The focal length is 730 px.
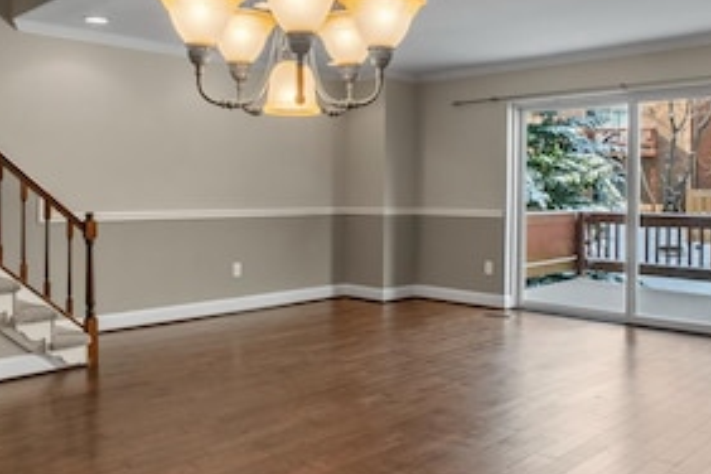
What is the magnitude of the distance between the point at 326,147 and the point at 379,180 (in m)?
0.69

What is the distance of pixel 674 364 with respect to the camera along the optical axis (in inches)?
192

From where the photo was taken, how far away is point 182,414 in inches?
154

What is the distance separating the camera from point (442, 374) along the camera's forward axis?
15.4 feet

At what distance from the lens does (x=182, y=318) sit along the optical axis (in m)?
6.58

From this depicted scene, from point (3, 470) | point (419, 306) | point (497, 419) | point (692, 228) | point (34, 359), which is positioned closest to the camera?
point (3, 470)

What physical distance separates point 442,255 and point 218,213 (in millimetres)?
2393

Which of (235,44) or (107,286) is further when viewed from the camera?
(107,286)

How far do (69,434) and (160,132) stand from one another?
132 inches

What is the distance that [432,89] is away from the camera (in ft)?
25.2

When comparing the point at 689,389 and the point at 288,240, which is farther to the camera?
the point at 288,240

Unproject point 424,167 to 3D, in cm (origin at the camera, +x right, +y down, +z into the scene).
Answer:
(76, -76, 782)

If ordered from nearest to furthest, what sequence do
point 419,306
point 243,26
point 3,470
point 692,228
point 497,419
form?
point 243,26, point 3,470, point 497,419, point 692,228, point 419,306

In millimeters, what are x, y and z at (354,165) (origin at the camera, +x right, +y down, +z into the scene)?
(1, -779, 7801)

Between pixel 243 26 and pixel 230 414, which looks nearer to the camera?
pixel 243 26

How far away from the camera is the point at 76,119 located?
231 inches

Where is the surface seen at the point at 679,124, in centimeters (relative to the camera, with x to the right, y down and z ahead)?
(271, -94, 596)

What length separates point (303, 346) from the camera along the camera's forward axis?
217 inches

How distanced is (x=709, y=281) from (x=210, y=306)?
435 centimetres

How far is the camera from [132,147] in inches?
245

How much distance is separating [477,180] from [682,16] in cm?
274

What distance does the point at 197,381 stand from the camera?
4542 millimetres

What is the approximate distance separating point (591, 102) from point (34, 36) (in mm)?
4670
